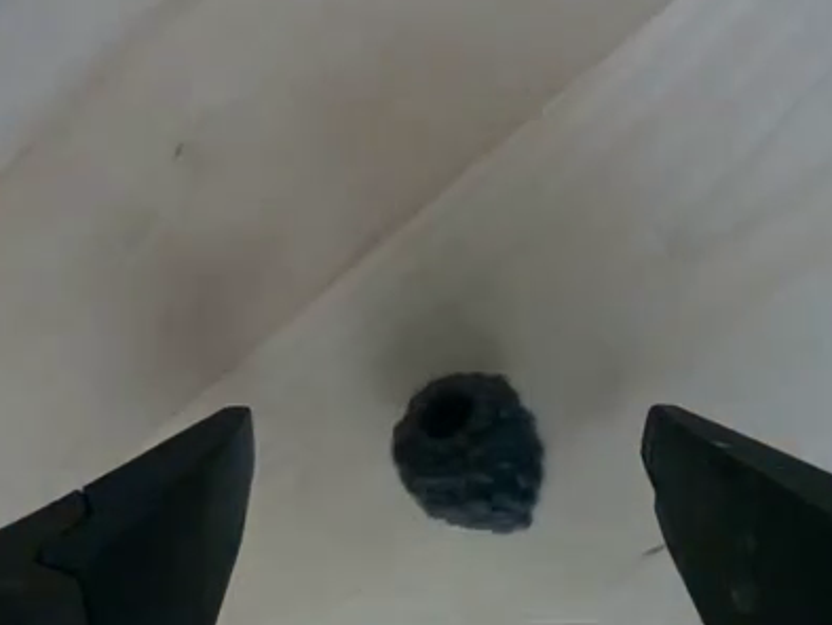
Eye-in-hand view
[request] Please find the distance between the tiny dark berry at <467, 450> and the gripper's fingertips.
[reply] 1.0 centimetres
